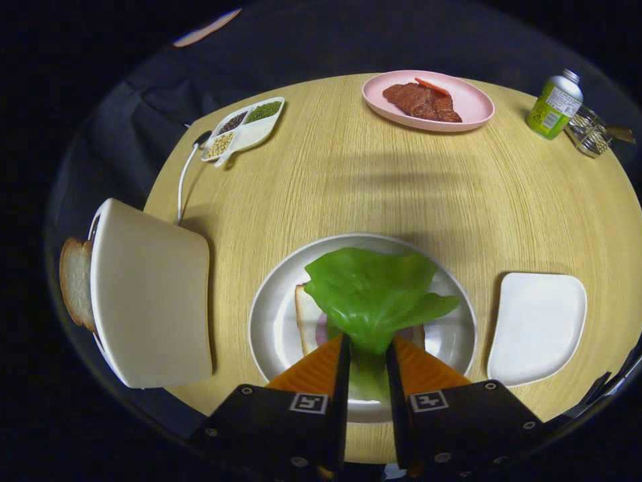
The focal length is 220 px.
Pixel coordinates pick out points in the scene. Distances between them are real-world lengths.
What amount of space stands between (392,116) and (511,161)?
0.173 meters

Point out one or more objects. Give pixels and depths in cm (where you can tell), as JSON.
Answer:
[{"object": "white tray", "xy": [536, 325], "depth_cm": 12.2}, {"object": "green-labelled bottle", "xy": [556, 105]}, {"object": "pink plate", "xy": [474, 101], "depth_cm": 22.3}, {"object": "white toaster", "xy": [148, 294]}, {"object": "green lettuce leaf", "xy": [370, 294]}, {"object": "round white plate", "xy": [273, 321], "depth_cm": 20.5}]

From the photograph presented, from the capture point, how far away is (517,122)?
7.81 inches

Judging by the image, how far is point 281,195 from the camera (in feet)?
0.876

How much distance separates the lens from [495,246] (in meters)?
0.169

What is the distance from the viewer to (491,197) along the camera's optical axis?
0.184 meters

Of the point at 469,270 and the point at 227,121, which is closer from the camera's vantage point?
the point at 469,270

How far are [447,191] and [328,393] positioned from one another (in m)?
0.234

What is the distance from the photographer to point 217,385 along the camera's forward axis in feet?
0.700

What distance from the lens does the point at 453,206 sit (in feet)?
0.646

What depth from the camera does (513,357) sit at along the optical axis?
122 millimetres

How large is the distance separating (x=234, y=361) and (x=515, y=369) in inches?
12.57

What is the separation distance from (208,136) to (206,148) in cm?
9.9

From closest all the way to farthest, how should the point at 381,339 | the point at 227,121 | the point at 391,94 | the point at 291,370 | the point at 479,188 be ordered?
the point at 291,370 → the point at 381,339 → the point at 479,188 → the point at 391,94 → the point at 227,121

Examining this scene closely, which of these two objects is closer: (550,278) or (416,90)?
(550,278)

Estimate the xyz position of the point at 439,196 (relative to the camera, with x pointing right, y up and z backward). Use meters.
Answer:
(0.124, 0.057, -0.205)

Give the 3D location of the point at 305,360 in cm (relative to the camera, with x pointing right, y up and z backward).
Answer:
(-1.3, -7.8, -10.9)

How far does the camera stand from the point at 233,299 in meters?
0.242
